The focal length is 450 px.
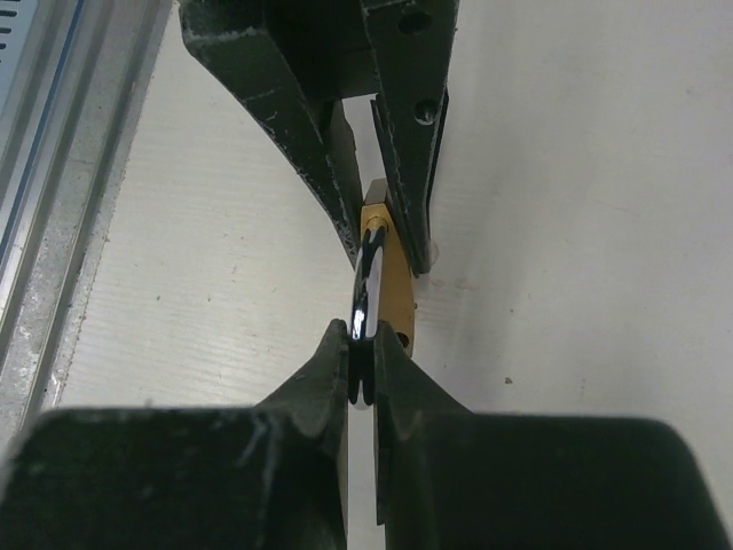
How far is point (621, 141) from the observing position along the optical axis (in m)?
0.237

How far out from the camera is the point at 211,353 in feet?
0.777

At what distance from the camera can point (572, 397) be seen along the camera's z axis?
21.9cm

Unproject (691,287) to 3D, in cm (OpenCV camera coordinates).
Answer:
(16.3, 0.5, 22.3)

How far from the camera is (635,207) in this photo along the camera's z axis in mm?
231

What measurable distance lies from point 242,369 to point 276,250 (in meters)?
0.066

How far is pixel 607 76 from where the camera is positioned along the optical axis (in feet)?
0.799

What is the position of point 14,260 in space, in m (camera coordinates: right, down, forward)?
(-0.207, -0.010, 0.257)

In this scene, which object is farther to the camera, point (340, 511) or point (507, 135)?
point (507, 135)

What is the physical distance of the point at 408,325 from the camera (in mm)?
187

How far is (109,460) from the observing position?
0.105ft

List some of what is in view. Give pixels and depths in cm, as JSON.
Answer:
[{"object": "chrome shackle", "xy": [364, 287], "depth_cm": 13.5}]

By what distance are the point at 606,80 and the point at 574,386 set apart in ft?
0.547

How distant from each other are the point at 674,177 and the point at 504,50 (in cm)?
11.4

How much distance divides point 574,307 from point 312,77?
0.554 feet

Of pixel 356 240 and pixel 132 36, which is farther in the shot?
pixel 132 36

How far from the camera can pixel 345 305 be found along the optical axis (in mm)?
235

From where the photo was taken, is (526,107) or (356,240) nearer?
(356,240)
